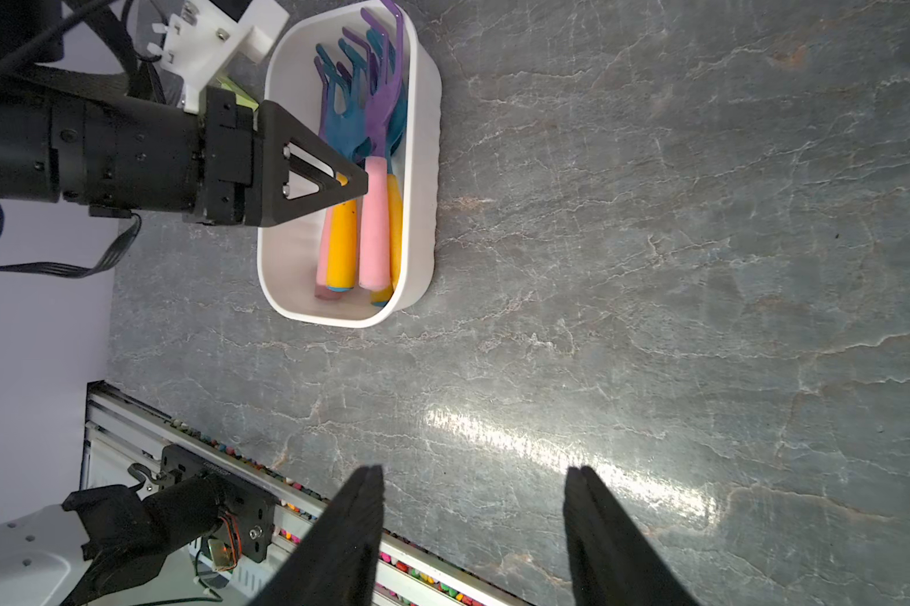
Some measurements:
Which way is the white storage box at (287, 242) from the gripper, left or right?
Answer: left
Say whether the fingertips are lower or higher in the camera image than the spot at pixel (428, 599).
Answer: higher
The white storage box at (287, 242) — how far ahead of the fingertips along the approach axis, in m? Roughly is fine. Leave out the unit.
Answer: 0.28
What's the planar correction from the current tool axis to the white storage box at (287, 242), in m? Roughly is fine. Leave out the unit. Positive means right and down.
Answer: (-0.18, 0.06)
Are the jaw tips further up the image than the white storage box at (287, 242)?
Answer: no
